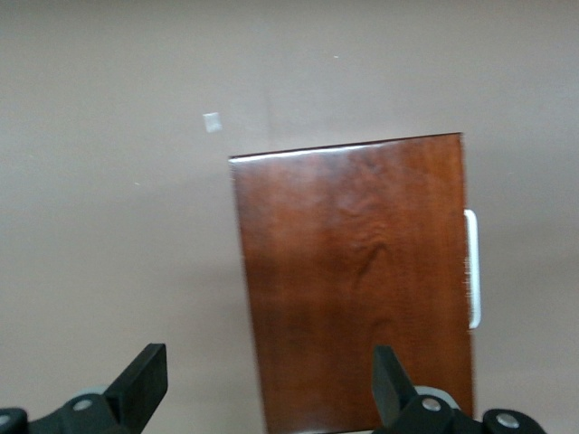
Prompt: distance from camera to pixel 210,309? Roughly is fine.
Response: Around 24 inches

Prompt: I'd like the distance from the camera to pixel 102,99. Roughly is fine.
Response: Around 23 inches

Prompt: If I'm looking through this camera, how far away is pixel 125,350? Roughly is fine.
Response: Around 25 inches

